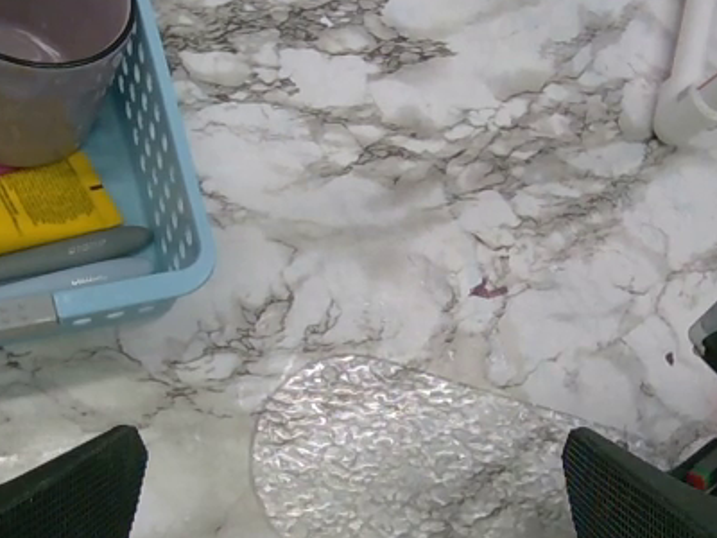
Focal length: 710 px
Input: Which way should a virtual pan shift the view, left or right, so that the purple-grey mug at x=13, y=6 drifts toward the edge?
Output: Right.
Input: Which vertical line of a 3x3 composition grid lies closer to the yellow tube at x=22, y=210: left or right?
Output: Left.
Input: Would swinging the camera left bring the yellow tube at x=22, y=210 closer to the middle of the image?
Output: Yes.
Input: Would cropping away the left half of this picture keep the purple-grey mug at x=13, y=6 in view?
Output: No.
